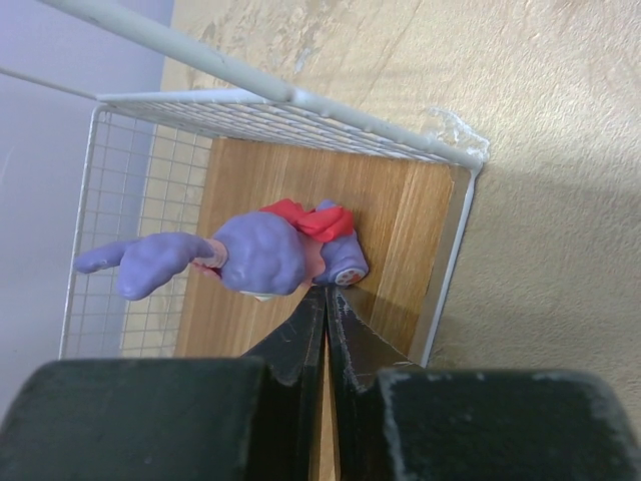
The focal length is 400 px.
Q1. From this vantage point, how far off is the shelf at <396, 225>?
(A) 3.4 cm
(B) 6.9 cm
(C) 14.2 cm
(D) 29.2 cm
A1. C

Q2. From this vantage point, how far off is the bunny at <265, 251>?
(A) 19.3 cm
(B) 12.9 cm
A2. B

Q3. From this vantage point, how far off is the spot at <455, 41>?
(A) 14.4 cm
(B) 22.8 cm
(C) 56.9 cm
(D) 36.0 cm
A3. A

Q4. From this vantage point, how far off is the spot at <173, 186>?
(A) 16.2 cm
(B) 34.0 cm
A4. B

Q5. From this vantage point, how far off is the spot at <611, 303>?
(A) 10.2 cm
(B) 5.8 cm
A5. A

Q6. From this vantage point, how far off is the spot at <395, 427>?
(A) 1.8 cm
(B) 5.1 cm
(C) 3.1 cm
A6. C

Q7. In the actual world, the spot at <173, 186> is how far from the shelf at <396, 225>?
(A) 45.4 cm
(B) 25.7 cm
(C) 14.6 cm
(D) 80.0 cm
A7. B

